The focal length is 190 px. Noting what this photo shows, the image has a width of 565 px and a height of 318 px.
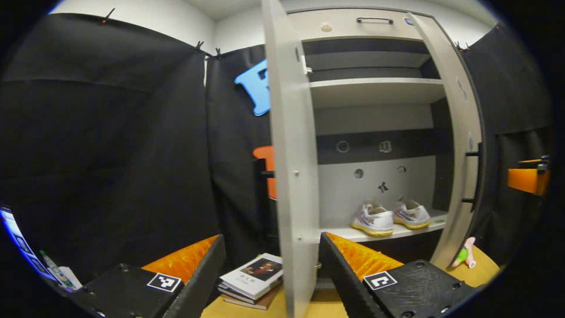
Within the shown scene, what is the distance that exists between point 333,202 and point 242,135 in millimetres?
616

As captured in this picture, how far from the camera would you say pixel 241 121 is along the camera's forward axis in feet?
3.28

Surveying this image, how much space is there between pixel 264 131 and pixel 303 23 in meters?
0.65

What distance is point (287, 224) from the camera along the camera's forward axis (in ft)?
0.62

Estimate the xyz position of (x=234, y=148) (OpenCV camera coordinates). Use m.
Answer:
(-0.258, -0.061, 0.992)

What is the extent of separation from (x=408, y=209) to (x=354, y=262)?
0.49m

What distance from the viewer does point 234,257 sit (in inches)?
41.29

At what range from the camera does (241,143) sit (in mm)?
1001

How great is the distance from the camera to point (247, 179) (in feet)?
3.27

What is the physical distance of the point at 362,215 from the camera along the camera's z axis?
48.6cm

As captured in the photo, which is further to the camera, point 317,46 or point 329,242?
point 317,46

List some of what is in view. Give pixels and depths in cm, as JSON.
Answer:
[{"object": "book", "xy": [254, 277], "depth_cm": 57.2}]

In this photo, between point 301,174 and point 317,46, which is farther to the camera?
point 317,46

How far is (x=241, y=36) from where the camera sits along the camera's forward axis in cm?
127.1

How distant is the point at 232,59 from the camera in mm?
976

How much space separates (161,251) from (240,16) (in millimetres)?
2204

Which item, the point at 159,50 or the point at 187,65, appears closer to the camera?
the point at 159,50

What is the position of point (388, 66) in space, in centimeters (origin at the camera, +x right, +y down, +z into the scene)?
(42.2, -40.9, 57.1)
